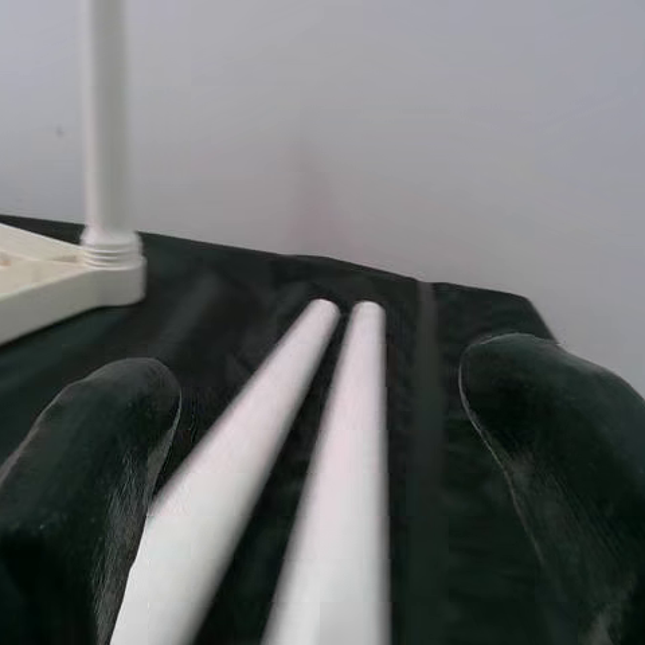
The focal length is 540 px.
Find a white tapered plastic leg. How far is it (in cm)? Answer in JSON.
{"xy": [200, 513], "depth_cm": 18.7}
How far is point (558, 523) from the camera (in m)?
0.071
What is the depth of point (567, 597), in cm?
7.1
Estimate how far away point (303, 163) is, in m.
0.615
